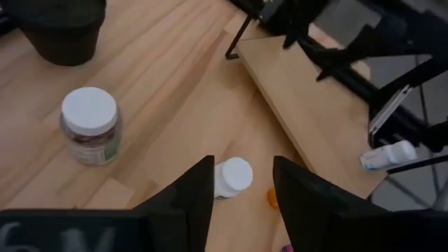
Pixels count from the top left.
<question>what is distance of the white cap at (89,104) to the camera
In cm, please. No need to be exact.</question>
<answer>About 23 cm</answer>
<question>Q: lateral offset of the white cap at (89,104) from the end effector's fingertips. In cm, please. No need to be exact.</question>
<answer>15 cm to the left</answer>
